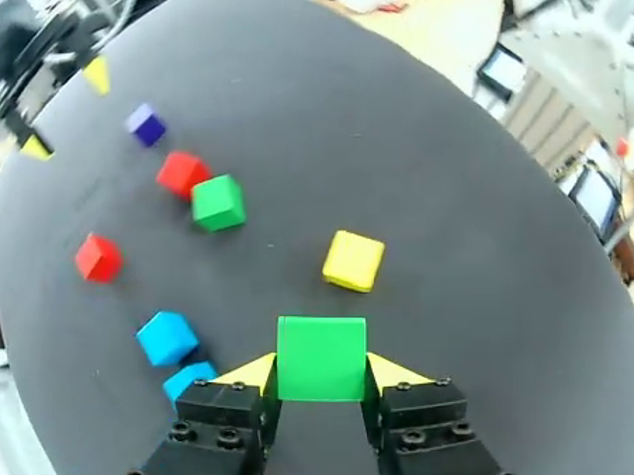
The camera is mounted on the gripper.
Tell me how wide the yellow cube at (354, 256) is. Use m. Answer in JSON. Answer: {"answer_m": 0.033}
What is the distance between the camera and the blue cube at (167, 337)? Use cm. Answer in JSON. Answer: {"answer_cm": 18.4}
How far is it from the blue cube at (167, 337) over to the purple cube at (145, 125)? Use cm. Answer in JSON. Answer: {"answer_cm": 20.9}
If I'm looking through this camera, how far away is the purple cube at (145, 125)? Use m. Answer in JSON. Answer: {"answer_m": 0.245}
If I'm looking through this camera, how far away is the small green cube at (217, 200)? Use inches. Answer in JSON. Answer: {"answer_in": 8.2}
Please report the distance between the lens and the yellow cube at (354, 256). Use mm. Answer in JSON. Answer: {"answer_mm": 185}
